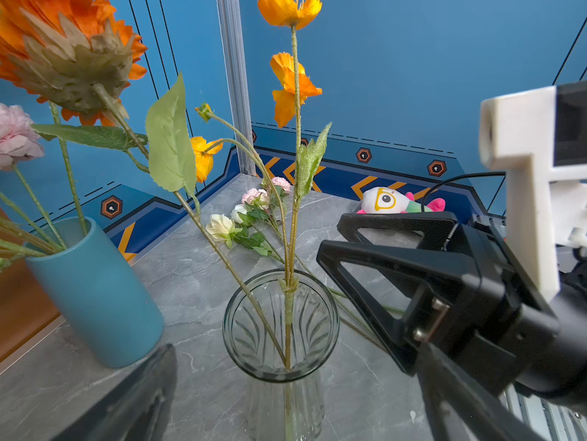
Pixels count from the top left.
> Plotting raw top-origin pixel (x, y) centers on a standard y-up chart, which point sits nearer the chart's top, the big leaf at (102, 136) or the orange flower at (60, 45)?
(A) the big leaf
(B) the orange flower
A
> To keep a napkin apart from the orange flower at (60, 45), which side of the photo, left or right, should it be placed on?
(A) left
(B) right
B
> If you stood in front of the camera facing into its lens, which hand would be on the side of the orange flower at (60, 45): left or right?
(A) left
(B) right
B
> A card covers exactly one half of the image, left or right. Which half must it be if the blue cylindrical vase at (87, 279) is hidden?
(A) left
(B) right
A
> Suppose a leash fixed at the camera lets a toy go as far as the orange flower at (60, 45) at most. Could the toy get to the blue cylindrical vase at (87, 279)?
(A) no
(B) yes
A
